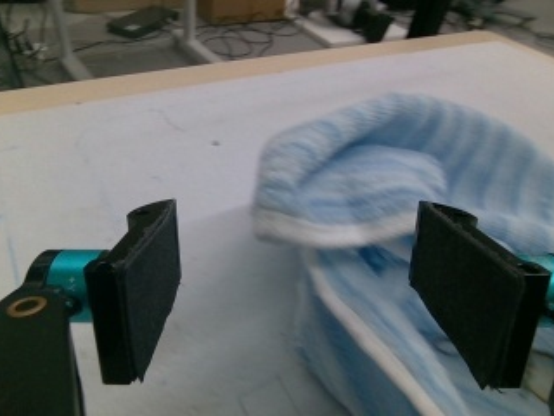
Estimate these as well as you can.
Camera-to-pixel x=118, y=352 range in mm? About 68 mm
what depth is pixel x=139, y=248 at
Measure in mm. About 74 mm
please estimate depth for pixel x=9, y=115
Measure in mm. About 280 mm
If I'm looking through this camera, how far away is pixel x=215, y=28 in mm? About 2212 mm
What's the depth to pixel x=236, y=42 in mm? About 2112 mm
Between pixel x=75, y=44 and pixel x=191, y=399, which is further from where the shot was taken? Pixel x=75, y=44
